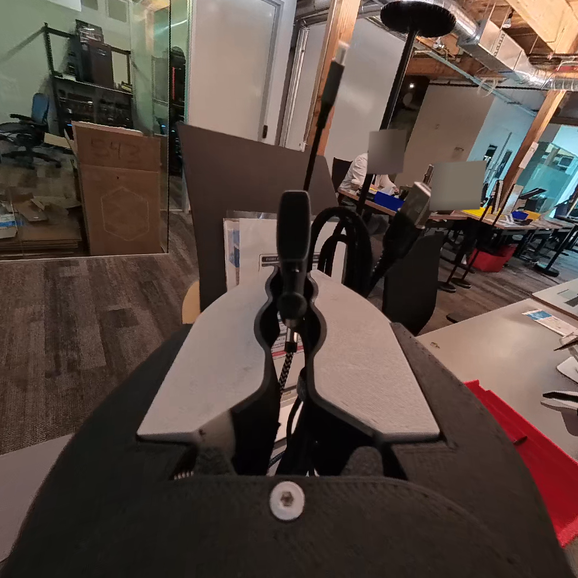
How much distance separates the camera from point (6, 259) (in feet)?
7.299

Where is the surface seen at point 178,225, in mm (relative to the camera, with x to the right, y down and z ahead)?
(-1273, -738, 3533)

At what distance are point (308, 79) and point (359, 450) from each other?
17.397 feet

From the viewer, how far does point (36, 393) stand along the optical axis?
1361 millimetres

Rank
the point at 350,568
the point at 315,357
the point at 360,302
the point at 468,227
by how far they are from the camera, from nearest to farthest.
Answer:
1. the point at 350,568
2. the point at 315,357
3. the point at 360,302
4. the point at 468,227

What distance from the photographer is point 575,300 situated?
6.031ft

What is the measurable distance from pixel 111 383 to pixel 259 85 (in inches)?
148.61

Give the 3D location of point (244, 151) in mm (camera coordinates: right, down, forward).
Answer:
(-70, -221, 484)

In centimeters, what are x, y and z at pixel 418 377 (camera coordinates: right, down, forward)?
(3.3, 2.3, 7.5)

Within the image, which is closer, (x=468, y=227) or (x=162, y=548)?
(x=162, y=548)

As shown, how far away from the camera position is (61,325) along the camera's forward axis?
5.754 feet

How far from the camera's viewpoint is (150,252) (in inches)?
107.30

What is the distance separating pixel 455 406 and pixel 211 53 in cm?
424.4

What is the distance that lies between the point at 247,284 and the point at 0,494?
59.0cm

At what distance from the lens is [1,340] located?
1577 millimetres

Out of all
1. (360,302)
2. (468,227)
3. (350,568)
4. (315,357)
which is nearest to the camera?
(350,568)

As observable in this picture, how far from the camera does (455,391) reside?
0.234 ft

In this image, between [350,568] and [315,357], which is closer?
[350,568]

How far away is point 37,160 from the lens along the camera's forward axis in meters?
4.377

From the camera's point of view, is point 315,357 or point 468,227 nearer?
point 315,357

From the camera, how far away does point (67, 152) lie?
3.989 meters

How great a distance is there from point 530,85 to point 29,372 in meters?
7.270

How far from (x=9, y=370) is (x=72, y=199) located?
201.3 cm
